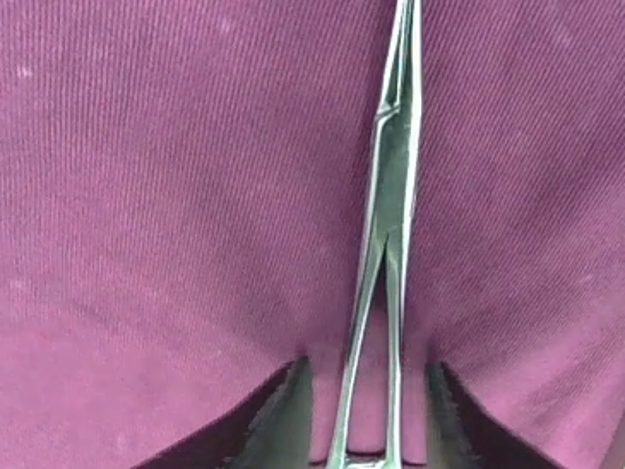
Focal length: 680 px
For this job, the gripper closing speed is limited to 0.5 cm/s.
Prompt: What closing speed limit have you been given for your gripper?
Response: 0.5 cm/s

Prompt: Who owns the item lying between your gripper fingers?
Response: Can't tell from the photo

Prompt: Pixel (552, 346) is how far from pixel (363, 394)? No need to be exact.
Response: It comes to 2in.

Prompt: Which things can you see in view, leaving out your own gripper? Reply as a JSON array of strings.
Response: ["silver forceps", "purple cloth"]

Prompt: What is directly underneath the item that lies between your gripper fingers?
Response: A purple cloth

